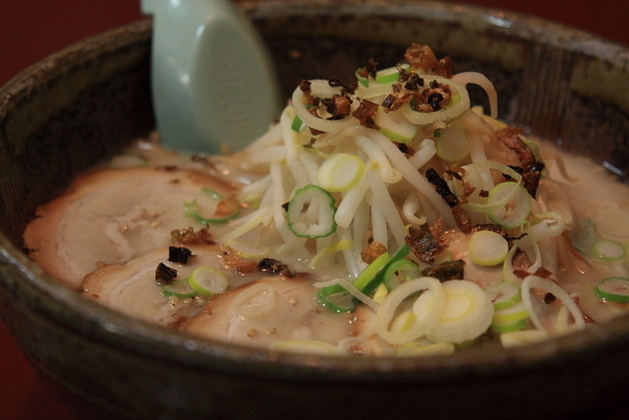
Q1. Say how far the scallion ring located at 312,212 is from the sliced green onion located at 420,309. No need to be exact. Tell me briefly.
A1. Around 55 mm.

Q2. I'd like the distance from the camera to the surface at 257,68. No need to be exact. Tell me briefly.
A2. It's about 438 mm away.

Q3. How far apart, point to point, are the chashu pork slice located at 115,218 and the chopped green onion located at 444,111? No need to be exact. Tell me briefly.
A3. Somewhere around 118 mm.

Q4. So which is further, the chashu pork slice located at 115,218 or the sliced green onion located at 420,309? Tell me briefly.
A4. The chashu pork slice, I'd say.

Q5. How much distance separates the camera from the chopped green onion located at 444,111? No need to be exact. Tell me briefly.
A5. Around 336 mm.

Q6. which one closer to camera, the scallion ring located at 312,212 or the surface at 223,1? Tell me briefly.
A6. Closer: the scallion ring located at 312,212

